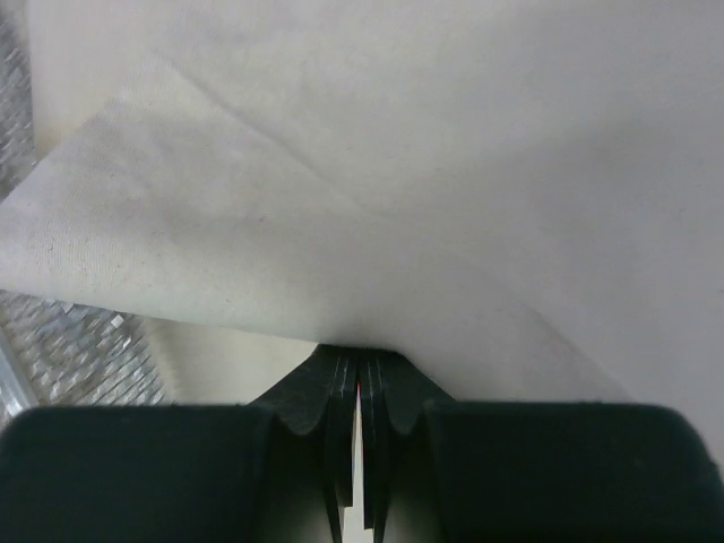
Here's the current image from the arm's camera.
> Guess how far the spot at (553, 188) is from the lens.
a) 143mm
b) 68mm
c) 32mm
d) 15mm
a)
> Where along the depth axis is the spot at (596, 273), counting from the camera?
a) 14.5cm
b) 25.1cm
a)
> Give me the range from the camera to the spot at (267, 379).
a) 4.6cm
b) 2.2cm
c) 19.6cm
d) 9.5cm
c)
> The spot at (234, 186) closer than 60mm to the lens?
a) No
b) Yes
a)
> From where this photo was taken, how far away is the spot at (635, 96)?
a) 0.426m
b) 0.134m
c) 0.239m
b)
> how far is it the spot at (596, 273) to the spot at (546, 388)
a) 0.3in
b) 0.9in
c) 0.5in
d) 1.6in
d)
